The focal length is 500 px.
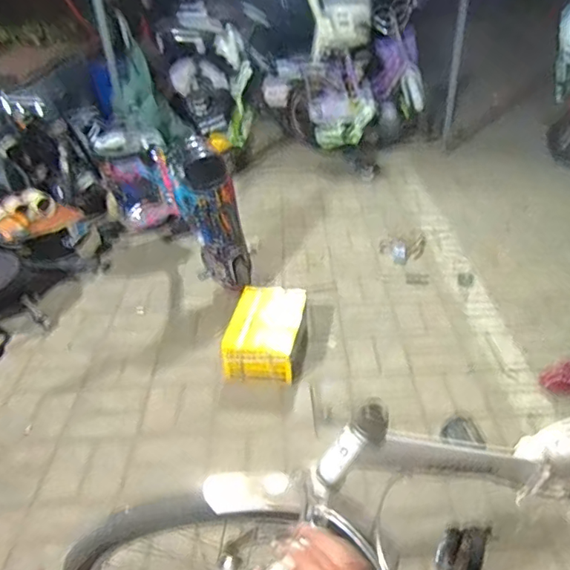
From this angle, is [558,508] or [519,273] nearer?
[558,508]

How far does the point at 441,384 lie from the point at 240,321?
62.9 cm

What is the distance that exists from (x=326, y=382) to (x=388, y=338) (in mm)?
272

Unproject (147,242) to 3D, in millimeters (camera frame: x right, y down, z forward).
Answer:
(-537, -151, 2132)

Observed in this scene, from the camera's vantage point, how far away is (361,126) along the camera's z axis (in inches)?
108.06

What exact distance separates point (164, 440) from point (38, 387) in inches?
16.78

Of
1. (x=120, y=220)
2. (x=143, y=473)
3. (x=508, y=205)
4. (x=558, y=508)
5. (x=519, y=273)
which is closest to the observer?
(x=558, y=508)

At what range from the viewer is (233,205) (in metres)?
1.72

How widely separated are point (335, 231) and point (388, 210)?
1.067ft

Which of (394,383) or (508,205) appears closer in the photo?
(394,383)

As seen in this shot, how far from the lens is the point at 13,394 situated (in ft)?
4.75

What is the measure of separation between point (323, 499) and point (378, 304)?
1.19 metres

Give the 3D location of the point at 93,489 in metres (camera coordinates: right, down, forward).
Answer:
(-0.450, 0.494, 1.182)

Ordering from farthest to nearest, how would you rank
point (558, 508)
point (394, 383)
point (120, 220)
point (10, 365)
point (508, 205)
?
point (508, 205) > point (120, 220) > point (10, 365) > point (394, 383) > point (558, 508)

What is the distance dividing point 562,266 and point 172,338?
4.771ft

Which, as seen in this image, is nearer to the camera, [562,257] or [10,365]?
[10,365]

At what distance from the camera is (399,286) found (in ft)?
5.98

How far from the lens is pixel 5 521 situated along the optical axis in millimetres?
1124

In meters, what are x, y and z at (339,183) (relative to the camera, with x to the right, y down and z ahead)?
(0.293, -0.488, 2.589)

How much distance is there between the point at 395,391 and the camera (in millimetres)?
1397

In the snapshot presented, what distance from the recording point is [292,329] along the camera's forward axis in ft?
4.77

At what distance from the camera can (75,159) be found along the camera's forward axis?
2.14 metres

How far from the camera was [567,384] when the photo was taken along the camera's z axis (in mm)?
1323
